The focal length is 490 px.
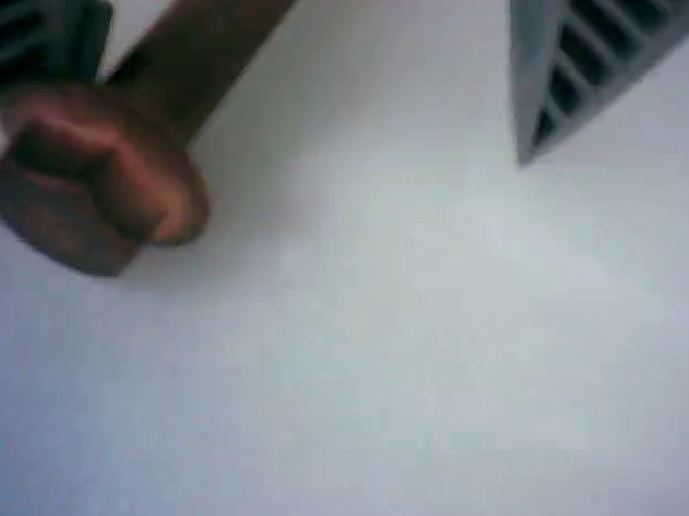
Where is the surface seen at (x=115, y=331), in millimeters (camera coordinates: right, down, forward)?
(-70, 22, 151)

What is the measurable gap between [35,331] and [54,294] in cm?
1.5

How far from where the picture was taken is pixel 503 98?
13.2 cm

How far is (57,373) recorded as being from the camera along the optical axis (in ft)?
0.508

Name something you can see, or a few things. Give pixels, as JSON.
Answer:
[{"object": "copper bolt", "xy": [107, 171]}]

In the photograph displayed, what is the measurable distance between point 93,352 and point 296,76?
4.08 inches

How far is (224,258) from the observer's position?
14.4cm

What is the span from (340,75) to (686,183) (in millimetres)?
106

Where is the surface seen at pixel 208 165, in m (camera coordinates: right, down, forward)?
(-0.036, -0.025, 0.132)

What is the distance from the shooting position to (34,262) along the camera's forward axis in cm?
14.0

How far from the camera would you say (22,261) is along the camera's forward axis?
0.139m

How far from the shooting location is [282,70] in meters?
0.125

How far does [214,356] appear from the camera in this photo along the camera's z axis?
0.517ft

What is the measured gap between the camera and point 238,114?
12.8 centimetres

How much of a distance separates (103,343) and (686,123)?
18.2cm
